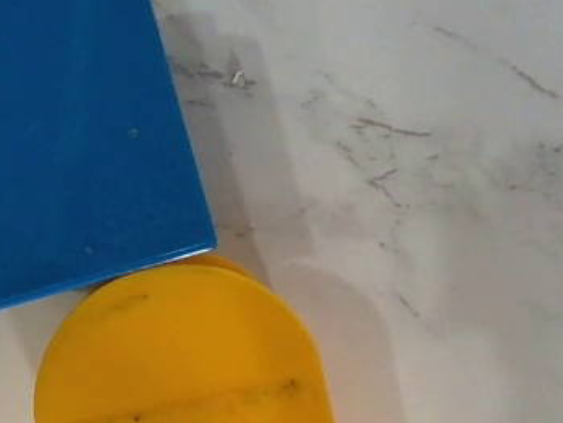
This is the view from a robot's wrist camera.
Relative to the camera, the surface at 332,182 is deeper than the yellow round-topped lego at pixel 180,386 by 0.038 m.
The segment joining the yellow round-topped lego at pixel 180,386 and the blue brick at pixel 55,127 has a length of 0.036 m.
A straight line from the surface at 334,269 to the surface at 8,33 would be 0.067 m long.
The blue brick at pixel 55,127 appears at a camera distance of 0.076 m.
